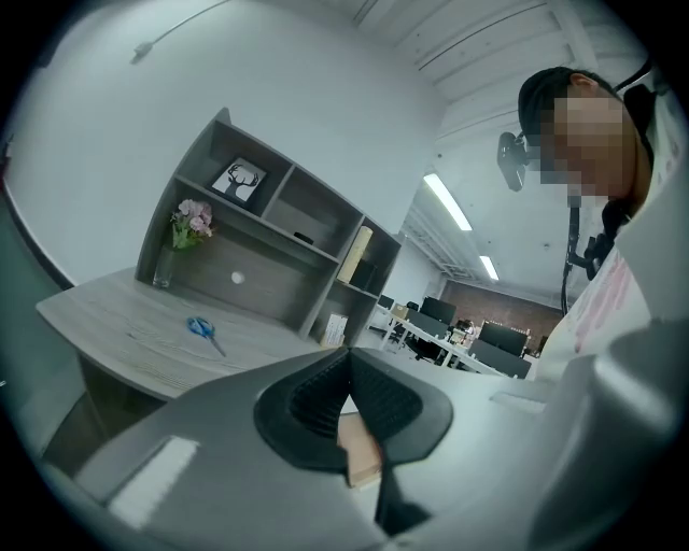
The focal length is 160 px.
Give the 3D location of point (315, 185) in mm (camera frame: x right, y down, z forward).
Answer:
(-111, -302, 537)

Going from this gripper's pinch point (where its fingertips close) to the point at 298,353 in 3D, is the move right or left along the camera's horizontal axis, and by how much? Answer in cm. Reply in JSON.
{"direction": "left", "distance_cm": 16.9}

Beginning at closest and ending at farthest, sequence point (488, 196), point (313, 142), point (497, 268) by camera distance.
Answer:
point (313, 142) → point (488, 196) → point (497, 268)

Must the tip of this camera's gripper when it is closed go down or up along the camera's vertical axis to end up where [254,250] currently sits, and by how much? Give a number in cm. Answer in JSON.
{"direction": "up", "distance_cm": 13.0}

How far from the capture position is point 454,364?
212.6 cm

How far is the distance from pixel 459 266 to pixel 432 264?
900mm

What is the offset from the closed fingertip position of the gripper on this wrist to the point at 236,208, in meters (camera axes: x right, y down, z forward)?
(-0.337, -0.237, 0.301)

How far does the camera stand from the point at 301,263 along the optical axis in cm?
67.1

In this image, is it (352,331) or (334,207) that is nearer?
(334,207)

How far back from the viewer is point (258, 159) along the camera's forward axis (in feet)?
1.57

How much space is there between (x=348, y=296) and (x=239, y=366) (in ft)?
1.89

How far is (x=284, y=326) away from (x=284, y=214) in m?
0.46

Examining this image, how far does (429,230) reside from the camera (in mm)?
3251

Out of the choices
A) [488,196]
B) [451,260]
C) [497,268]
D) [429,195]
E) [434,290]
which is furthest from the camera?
[434,290]

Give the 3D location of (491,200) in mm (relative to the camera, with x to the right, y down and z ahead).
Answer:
(2077, -1001, 1775)

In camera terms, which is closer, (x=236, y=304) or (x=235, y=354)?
(x=235, y=354)

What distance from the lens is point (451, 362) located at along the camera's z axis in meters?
2.16

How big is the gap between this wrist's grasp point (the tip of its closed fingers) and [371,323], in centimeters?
432.4

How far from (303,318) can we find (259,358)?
0.968ft

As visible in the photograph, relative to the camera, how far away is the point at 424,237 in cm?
384.7

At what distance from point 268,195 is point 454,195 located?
269.0 centimetres

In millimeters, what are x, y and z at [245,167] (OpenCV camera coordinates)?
(-364, -371, 472)

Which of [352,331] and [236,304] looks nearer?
[236,304]

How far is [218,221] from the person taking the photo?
0.48 m

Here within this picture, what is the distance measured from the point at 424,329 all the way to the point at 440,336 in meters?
0.30

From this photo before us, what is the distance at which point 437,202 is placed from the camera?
8.020ft

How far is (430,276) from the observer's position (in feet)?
15.89
